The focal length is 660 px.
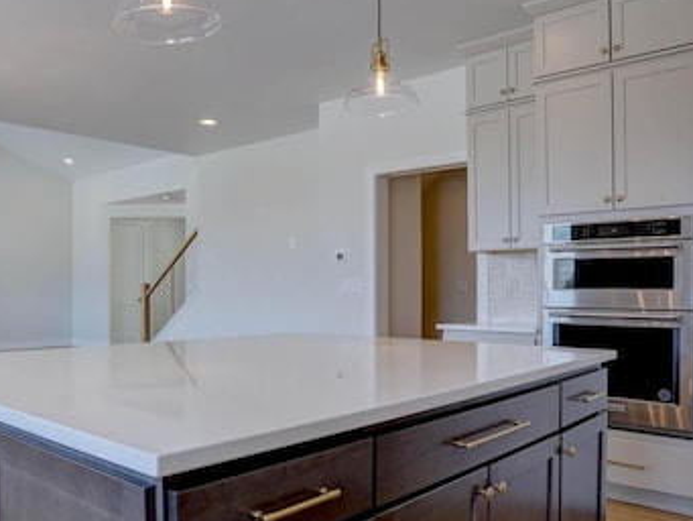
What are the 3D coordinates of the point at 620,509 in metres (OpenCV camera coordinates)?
(1.36, 1.24, 3.30)

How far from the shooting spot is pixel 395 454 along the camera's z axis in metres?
1.27

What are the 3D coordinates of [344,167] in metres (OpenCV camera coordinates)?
(-0.03, -0.73, 5.44)

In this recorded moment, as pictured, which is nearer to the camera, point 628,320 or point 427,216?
point 628,320

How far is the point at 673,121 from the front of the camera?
3.28 metres

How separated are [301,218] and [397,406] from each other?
5433mm

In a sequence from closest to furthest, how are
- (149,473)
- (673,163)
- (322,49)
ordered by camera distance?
(149,473), (673,163), (322,49)

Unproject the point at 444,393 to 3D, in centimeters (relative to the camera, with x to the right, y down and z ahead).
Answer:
(20, 28, 139)

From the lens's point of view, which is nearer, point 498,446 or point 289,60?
point 498,446

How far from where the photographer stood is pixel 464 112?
4.55 meters

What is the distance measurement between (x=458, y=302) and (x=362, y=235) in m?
1.44

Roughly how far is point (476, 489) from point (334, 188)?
13.7ft

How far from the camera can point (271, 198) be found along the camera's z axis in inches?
275

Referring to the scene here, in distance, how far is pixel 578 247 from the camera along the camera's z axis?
3.56 m

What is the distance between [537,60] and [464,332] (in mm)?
1615

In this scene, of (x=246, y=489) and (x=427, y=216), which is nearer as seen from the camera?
(x=246, y=489)

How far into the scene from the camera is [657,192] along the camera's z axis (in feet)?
10.8

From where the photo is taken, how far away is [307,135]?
666cm

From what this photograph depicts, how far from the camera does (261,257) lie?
22.9 ft

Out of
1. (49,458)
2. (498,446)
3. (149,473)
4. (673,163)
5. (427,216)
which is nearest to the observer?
(149,473)

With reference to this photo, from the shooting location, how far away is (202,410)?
1154mm

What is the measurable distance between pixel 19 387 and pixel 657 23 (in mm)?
3276

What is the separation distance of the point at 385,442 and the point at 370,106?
1719 mm
